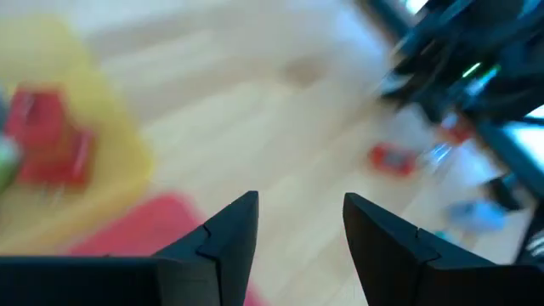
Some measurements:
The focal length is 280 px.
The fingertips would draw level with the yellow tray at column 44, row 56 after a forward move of 214 millimetres.
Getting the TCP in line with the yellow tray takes 257 millimetres to the left and 56 millimetres up.
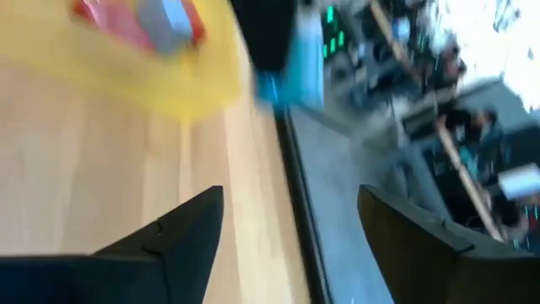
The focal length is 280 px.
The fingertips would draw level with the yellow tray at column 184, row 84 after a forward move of 140 millimetres.
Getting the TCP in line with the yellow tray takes 82 millimetres to the left and 27 millimetres up.
